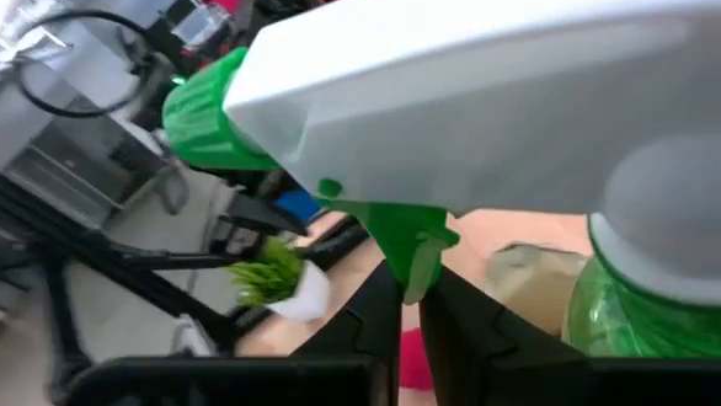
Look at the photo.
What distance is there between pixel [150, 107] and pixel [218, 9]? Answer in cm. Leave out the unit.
244.5
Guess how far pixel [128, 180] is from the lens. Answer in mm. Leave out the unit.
5021
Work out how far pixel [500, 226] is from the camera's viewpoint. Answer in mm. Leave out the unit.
486
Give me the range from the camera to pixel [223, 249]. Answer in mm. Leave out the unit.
375
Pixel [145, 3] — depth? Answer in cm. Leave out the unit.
407.6
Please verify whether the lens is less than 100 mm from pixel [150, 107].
no
